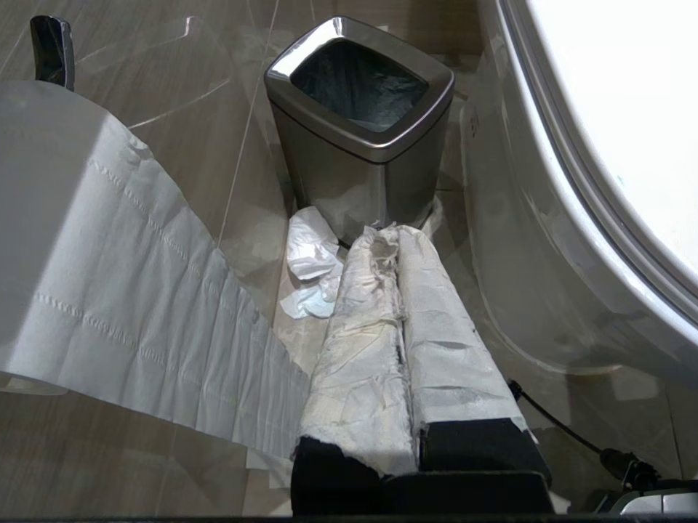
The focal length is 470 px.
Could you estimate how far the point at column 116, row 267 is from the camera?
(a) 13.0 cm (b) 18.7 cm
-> b
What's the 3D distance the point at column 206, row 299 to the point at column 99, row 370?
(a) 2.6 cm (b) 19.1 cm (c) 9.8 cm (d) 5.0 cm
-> c
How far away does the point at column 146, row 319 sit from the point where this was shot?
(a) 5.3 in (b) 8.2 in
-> b
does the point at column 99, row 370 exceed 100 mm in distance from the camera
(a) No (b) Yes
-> b
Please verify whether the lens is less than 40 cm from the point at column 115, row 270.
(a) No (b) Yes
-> b
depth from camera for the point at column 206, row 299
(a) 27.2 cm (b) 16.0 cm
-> a
